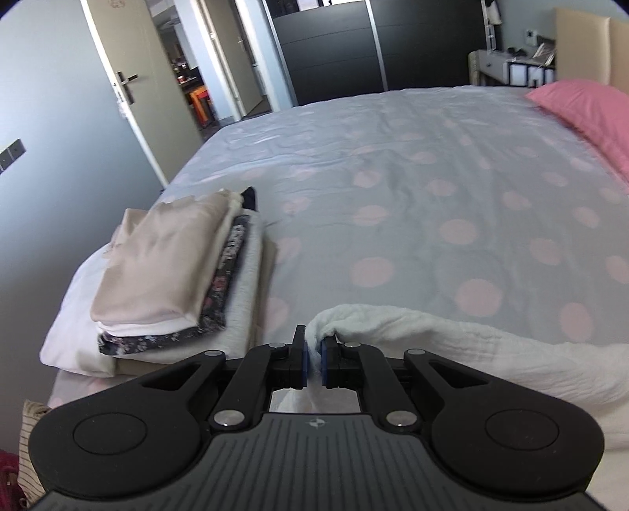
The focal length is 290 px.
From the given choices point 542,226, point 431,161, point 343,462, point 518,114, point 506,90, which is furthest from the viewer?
point 506,90

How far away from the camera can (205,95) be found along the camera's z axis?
10.385 ft

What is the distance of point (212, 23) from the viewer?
2.43 metres

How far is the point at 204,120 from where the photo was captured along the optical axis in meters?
3.35

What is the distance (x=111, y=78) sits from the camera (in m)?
1.22

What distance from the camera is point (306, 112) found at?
3.868ft

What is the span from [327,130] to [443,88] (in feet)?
2.27

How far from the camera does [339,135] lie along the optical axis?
0.89 m

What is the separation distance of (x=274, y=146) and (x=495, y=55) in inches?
58.18

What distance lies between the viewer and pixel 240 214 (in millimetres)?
497

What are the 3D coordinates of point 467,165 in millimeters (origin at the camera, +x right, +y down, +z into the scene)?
(371, -238, 626)

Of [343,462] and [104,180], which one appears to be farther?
[104,180]

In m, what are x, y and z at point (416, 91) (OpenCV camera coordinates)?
(0.456, -0.785, 1.126)

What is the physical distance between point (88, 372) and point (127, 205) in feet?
5.05

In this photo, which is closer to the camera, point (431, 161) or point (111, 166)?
point (431, 161)

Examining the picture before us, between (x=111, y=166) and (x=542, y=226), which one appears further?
(x=111, y=166)

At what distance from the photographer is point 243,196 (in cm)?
54.3

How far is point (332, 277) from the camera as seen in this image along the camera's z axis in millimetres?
477

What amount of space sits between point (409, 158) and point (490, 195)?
24.6cm

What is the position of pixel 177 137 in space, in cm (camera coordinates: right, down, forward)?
(-111.2, -99.1, 198.5)

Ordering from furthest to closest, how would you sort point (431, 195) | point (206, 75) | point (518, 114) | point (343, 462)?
point (206, 75) → point (518, 114) → point (431, 195) → point (343, 462)

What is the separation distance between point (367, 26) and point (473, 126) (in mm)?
1537

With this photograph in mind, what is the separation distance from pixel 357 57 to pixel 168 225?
2113 mm
